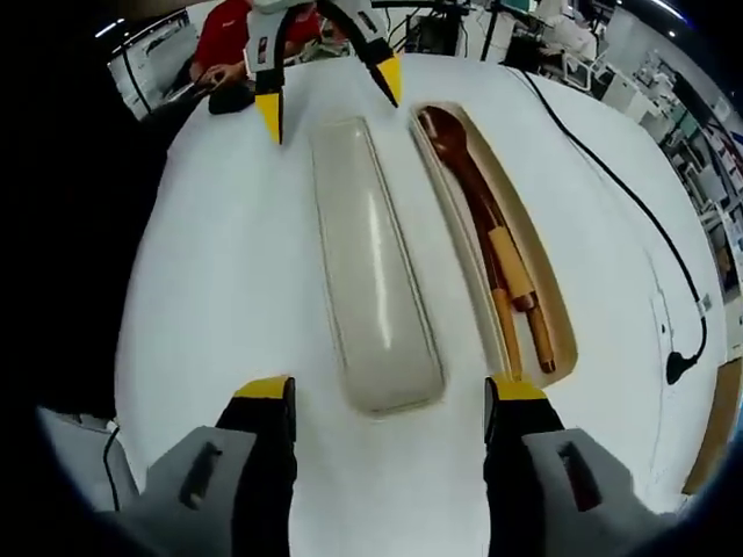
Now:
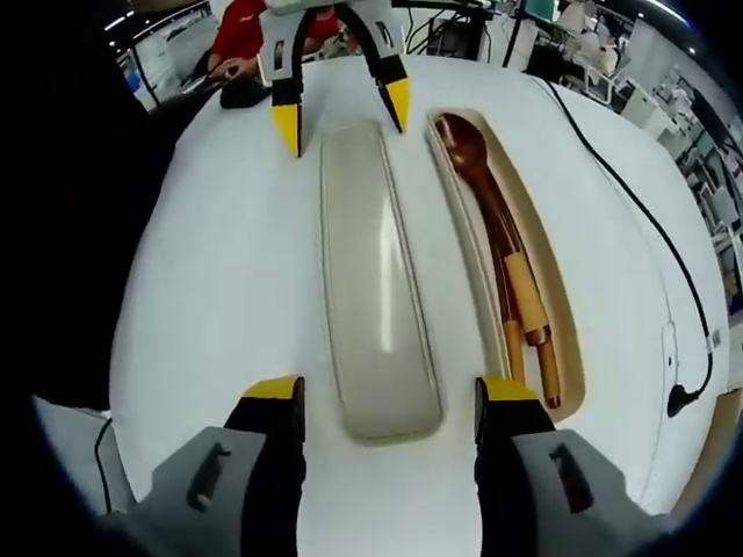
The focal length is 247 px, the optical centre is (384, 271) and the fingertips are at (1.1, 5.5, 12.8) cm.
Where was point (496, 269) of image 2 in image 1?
[481, 244]
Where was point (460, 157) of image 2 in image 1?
[442, 145]
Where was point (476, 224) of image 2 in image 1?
[461, 207]
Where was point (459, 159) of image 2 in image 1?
[441, 148]
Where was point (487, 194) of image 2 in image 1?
[469, 177]
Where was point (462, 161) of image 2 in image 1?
[445, 149]
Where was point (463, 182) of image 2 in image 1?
[447, 169]
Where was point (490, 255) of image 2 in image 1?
[475, 233]
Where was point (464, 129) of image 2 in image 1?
[445, 120]
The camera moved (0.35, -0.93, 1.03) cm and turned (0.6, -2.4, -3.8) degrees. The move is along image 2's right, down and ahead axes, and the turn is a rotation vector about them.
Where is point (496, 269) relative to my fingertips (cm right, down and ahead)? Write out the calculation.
Match in image 1: (481, 244)
Lens distortion: too large to triangulate
Estimated depth ≈ 13.4 cm
Right of the camera ≈ 6.6 cm
Down from the camera ≈ -0.1 cm
From the fingertips = (right, down, depth) - fingertips = (6.6, -0.1, 13.4) - (1.1, 5.5, 12.8) = (5.5, -5.6, 0.6) cm
Between the fingers? no
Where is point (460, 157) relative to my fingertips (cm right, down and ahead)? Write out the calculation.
Match in image 1: (442, 145)
Lens distortion: too large to triangulate
Estimated depth ≈ 15.9 cm
Right of the camera ≈ 5.5 cm
Down from the camera ≈ -8.3 cm
From the fingertips = (right, down, depth) - fingertips = (5.5, -8.3, 15.9) - (1.1, 5.5, 12.8) = (4.4, -13.8, 3.1) cm
Between the fingers? no
